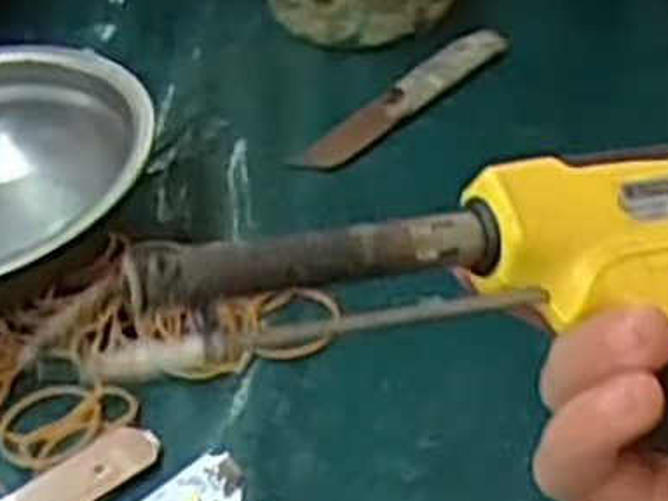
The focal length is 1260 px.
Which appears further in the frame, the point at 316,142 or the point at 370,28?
the point at 370,28

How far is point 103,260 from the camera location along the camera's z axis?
1.473ft

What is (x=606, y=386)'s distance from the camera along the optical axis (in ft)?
0.91

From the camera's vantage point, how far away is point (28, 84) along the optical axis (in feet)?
1.56

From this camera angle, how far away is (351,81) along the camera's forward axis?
0.52 meters

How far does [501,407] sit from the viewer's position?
1.243ft

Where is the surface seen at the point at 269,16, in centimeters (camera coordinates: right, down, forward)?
(-2.8, -10.4, 56.5)

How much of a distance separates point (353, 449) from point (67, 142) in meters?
0.17

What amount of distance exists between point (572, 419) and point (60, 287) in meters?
0.21

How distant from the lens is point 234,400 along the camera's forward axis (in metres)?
0.40

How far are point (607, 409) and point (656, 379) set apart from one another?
0.01 m

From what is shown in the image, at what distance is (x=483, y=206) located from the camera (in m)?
0.30

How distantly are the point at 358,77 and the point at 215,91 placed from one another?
5.9 centimetres

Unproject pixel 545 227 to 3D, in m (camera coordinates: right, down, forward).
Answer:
(0.050, -0.005, 0.294)

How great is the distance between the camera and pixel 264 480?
37.4cm

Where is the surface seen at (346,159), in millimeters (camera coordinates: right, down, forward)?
(5, -34, 474)

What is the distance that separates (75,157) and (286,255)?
214 mm

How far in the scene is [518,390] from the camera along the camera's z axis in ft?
1.25

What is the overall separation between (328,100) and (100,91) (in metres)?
0.10
